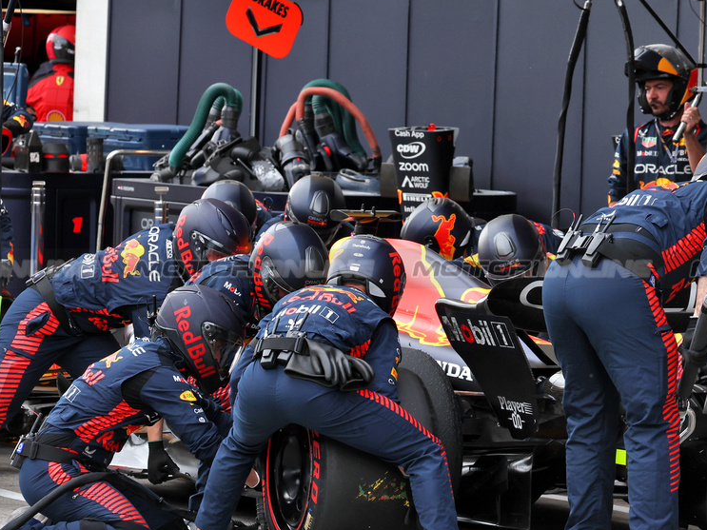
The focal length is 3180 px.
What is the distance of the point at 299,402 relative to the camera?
11823mm

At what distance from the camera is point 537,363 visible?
1443 cm

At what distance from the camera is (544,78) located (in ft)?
96.3

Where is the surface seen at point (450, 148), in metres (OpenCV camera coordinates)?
(0.74, -0.89, 24.29)

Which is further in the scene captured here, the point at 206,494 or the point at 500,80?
the point at 500,80

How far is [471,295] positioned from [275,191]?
913 cm

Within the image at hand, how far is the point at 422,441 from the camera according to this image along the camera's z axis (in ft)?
39.4

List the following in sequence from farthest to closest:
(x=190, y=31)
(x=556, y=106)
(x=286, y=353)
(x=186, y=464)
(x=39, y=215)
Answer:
(x=190, y=31), (x=556, y=106), (x=39, y=215), (x=186, y=464), (x=286, y=353)

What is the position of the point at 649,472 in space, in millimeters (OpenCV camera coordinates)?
(1115, 782, 11955)

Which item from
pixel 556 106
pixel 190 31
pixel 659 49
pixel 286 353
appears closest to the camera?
pixel 286 353

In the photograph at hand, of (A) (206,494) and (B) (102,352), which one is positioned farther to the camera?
(B) (102,352)

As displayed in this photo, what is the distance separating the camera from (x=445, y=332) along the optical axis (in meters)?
14.1

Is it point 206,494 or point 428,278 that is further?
point 428,278

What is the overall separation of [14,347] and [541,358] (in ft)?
9.04

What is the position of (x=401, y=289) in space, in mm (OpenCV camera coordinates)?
(202, 105, 13459)

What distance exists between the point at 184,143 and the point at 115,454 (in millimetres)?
10572

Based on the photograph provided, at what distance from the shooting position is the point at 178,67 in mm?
36750

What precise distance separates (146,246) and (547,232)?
9.53 ft

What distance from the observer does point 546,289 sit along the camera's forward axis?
12.4 m

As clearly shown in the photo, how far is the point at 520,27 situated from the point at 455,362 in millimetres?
15713

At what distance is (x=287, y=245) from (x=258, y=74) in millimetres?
18826

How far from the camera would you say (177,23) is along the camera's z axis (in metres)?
36.6

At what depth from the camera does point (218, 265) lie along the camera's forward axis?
1420 centimetres
